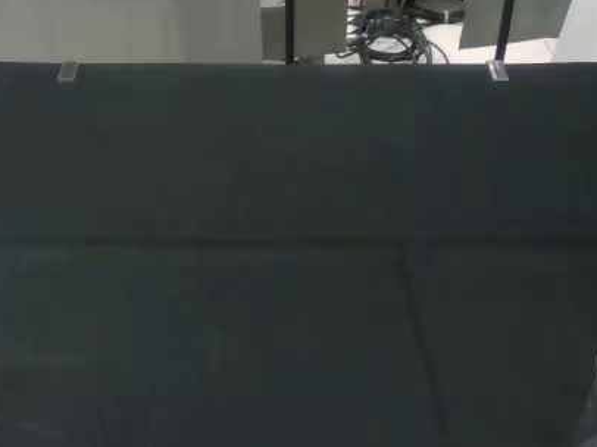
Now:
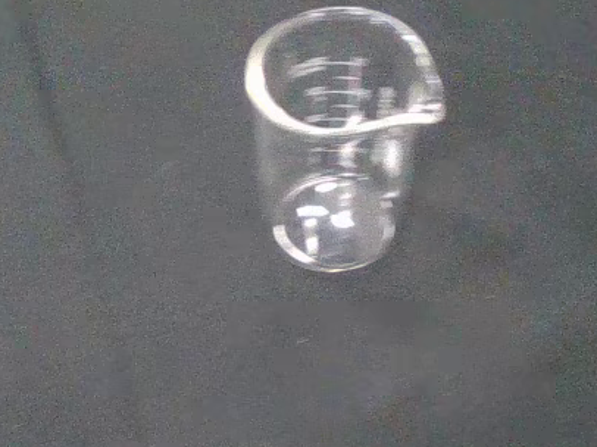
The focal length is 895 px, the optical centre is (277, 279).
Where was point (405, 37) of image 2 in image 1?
out of view
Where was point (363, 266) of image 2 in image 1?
out of view
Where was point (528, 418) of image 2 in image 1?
out of view
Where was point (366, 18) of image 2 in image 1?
out of view
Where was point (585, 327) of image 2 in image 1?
out of view
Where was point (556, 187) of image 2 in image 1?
out of view
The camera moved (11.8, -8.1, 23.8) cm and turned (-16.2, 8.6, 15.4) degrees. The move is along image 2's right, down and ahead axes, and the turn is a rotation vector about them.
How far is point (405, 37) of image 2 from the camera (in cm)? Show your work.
Same point in image 1: out of view, so can't triangulate
Depth by eye ≈ 39.3 cm
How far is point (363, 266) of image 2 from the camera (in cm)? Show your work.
Same point in image 1: out of view, so can't triangulate
Depth by eye ≈ 44.8 cm
